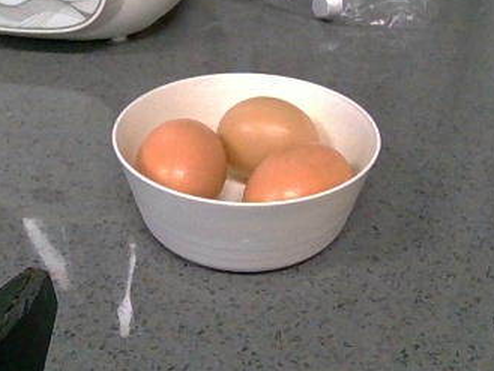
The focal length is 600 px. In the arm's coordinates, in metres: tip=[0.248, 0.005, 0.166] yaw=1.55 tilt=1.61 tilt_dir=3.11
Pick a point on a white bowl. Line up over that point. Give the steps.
White bowl: pixel (225, 235)
Where the gripper would land: below the picture
Gap right in the picture ≈ -0.013 m
Gap up in the picture ≈ 0.112 m
Picture right, in the arm's axes = (cos(yaw), sin(yaw)) = (cos(1.55), sin(1.55)) = (0.021, 1.000)
Picture up, in the arm's axes = (-sin(yaw), cos(yaw)) = (-1.000, 0.021)
Move = gap right × picture right + gap up × picture up = -0.013 × (0.021, 1.000) + 0.112 × (-1.000, 0.021) = (-0.112, -0.011) m
New position = tip + move = (0.248, 0.005) + (-0.112, -0.011) = (0.136, -0.006) m
Length of the move = √((-0.112)² + (-0.011)²) = 0.113 m
Already lined up (within 0.02 m)? 0.113 ≥ 0.02, so no
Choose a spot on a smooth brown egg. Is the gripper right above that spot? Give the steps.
Smooth brown egg: pixel (305, 168)
Where the gripper would land: below the picture
Gap right in the picture ≈ 0.019 m
Gap up in the picture ≈ 0.138 m
Picture right, in the arm's axes = (cos(yaw), sin(yaw)) = (cos(1.55), sin(1.55)) = (0.021, 1.000)
Picture up, in the arm's axes = (-sin(yaw), cos(yaw)) = (-1.000, 0.021)
Move = gap right × picture right + gap up × picture up = 0.019 × (0.021, 1.000) + 0.138 × (-1.000, 0.021) = (-0.138, 0.022) m
New position = tip + move = (0.248, 0.005) + (-0.138, 0.022) = (0.110, 0.027) m
Length of the move = √((-0.138)² + 0.022²) = 0.140 m
Lined up (within 0.02 m)? 0.140 ≥ 0.02, so no
